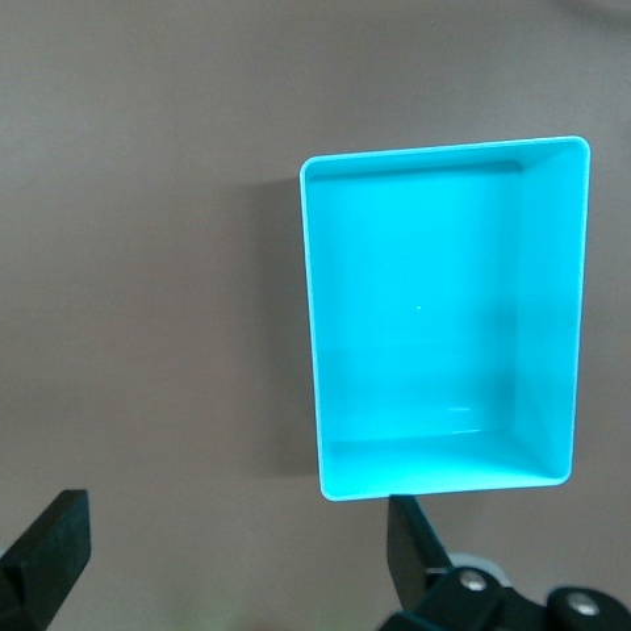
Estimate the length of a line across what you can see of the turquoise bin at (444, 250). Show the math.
Real size ≈ 25.8 cm
Edges: (311, 327), (580, 310)
Size in the image = √((580 - 311)² + (327 - 310)²) = 270 px
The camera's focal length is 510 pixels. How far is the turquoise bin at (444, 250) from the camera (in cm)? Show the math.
Distance = focal length × real size / size in the image = 510 × 25.8 / 270 = 48.7 cm
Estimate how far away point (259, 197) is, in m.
0.529
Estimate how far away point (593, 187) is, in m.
0.523
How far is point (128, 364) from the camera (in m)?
0.570
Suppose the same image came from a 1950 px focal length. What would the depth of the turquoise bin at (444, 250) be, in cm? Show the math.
Distance = focal length × real size / size in the image = 1950 × 25.8 / 270 = 186.3 cm
